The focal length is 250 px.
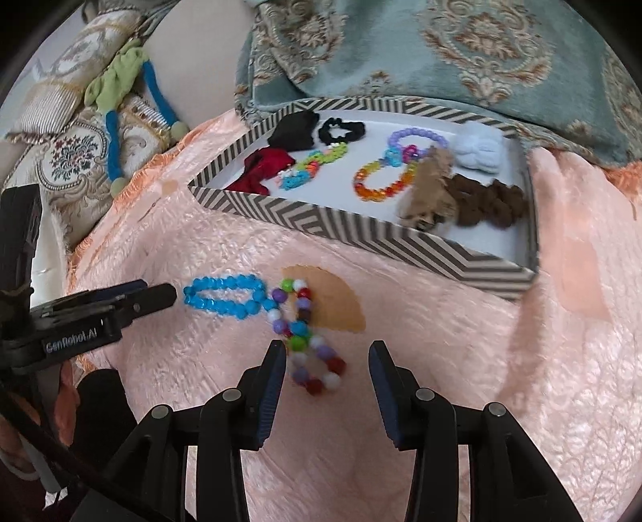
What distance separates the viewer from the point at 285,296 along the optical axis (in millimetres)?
167

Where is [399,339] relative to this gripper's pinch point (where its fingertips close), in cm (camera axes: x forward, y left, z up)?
(0.7, -4.3, 0.5)

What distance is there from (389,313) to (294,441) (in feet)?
0.305

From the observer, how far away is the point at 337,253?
182 millimetres

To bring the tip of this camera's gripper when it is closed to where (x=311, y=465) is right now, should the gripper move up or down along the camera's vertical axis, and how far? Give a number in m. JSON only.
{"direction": "down", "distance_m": 0.057}

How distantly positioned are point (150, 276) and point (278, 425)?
20.7cm

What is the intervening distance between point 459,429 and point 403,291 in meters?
0.101

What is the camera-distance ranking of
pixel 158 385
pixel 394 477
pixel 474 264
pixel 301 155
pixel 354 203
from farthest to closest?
pixel 301 155 > pixel 354 203 > pixel 158 385 > pixel 474 264 > pixel 394 477

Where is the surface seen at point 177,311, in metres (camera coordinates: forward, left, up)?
(0.183, 0.123, -0.022)

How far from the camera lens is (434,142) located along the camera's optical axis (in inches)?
9.21

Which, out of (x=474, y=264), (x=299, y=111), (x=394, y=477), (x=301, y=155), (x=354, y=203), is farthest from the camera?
(x=299, y=111)

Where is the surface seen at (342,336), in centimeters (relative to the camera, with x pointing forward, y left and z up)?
(14.6, -1.1, -3.1)

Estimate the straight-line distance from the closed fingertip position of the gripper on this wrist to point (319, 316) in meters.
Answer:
0.033

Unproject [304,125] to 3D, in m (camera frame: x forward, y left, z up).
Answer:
(0.272, 0.024, 0.206)

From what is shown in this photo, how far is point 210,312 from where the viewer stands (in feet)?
0.578

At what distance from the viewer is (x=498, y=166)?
0.169 metres

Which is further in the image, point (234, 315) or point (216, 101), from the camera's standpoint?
point (216, 101)

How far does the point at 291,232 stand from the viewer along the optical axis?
205 mm

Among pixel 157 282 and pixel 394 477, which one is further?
pixel 157 282

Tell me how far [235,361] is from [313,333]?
0.055 m

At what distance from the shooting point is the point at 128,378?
0.163m

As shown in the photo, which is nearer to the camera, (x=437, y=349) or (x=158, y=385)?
(x=437, y=349)

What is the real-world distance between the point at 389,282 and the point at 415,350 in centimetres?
4.9

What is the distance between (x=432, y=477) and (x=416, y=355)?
0.090m

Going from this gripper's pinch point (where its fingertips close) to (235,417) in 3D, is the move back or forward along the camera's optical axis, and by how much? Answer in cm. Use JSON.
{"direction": "back", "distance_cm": 6.1}

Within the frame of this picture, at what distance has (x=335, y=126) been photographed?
299mm

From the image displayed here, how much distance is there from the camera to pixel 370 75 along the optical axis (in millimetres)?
286
